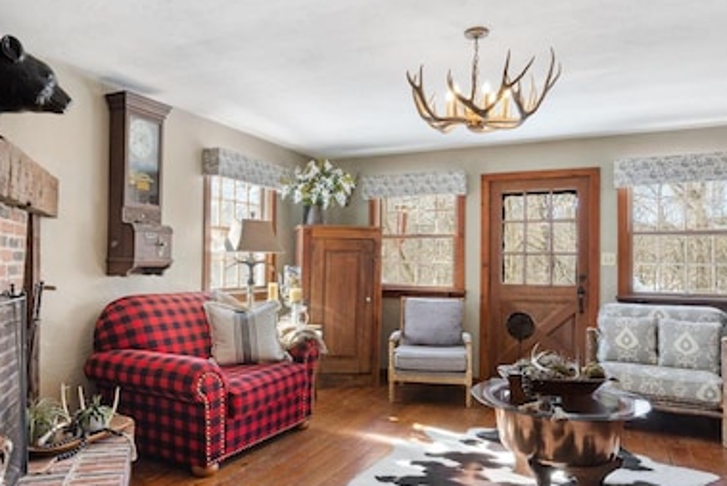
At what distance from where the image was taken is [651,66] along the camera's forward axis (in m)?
3.37

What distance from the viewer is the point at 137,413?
3261mm

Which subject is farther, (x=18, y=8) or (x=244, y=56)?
(x=244, y=56)

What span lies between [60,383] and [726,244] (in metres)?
5.12

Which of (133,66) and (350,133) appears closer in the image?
(133,66)

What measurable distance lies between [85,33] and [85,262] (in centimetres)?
143

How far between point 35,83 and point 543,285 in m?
4.46

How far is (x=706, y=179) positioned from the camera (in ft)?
15.4

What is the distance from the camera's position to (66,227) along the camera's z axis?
3414mm

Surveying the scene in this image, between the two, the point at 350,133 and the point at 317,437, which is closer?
the point at 317,437

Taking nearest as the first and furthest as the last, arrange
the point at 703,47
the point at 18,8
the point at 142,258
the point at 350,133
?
1. the point at 18,8
2. the point at 703,47
3. the point at 142,258
4. the point at 350,133

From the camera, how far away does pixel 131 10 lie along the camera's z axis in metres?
2.60

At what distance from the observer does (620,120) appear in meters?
4.59

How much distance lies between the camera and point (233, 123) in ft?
15.6

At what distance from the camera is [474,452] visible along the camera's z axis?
351 cm

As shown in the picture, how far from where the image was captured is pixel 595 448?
2.64 m

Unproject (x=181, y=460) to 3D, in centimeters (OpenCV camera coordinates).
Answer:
(-102, 121, 312)

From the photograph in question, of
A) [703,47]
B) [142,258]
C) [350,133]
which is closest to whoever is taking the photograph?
[703,47]

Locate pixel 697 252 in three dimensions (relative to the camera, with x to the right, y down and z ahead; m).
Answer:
(2.80, 0.08, 4.89)

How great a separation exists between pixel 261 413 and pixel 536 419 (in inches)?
65.3

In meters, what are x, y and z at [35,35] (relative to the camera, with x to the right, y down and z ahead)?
(-1.71, -1.08, 2.89)

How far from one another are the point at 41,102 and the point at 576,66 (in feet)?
9.23

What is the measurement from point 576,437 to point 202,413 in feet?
6.26
